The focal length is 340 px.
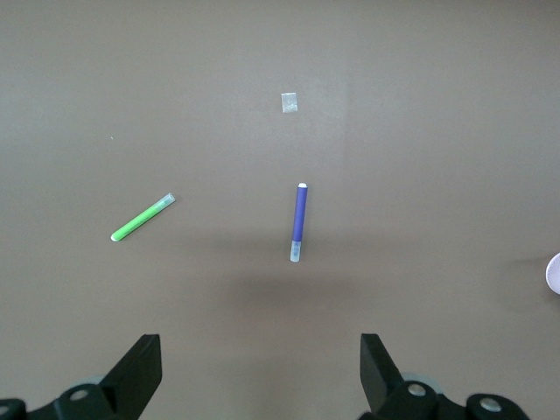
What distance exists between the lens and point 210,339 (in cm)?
61.5

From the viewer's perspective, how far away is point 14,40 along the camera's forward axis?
21.76 inches

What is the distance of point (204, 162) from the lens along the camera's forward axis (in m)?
0.57

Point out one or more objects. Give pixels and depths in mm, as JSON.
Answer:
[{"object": "green pen", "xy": [142, 218], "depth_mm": 579}, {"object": "purple pen", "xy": [297, 223], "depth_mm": 563}]

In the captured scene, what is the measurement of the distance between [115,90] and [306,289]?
0.46 m

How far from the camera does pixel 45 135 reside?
57.4 cm

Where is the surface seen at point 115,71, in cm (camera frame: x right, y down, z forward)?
(-27.5, -23.4, 55.1)

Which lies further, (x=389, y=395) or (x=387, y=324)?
(x=387, y=324)

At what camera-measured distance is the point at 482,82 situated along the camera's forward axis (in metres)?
0.52

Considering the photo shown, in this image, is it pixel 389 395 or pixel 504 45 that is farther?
pixel 504 45

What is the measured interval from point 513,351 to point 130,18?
850mm

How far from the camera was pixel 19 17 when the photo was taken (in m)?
0.55

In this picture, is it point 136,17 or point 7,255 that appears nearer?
point 136,17

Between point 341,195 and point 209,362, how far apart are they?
0.39m

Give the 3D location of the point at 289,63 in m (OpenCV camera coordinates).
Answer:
(0.010, -0.238, 0.534)

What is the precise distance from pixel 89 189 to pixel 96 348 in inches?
11.79

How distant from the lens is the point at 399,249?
22.46 inches

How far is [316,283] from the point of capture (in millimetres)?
588
